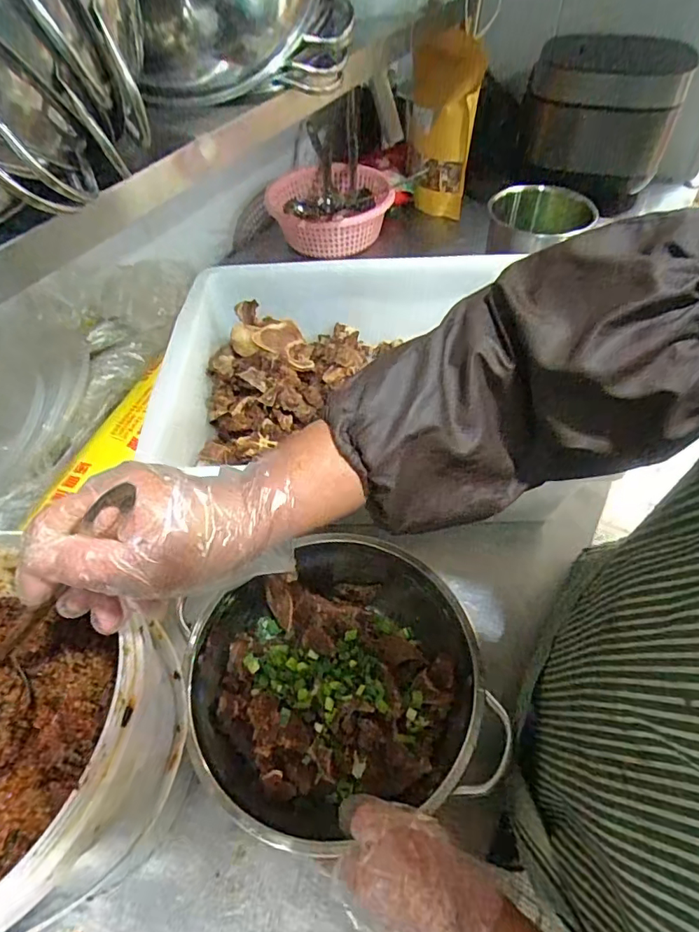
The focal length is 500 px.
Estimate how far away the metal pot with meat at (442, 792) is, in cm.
48.3
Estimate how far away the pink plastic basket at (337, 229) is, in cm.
103.7
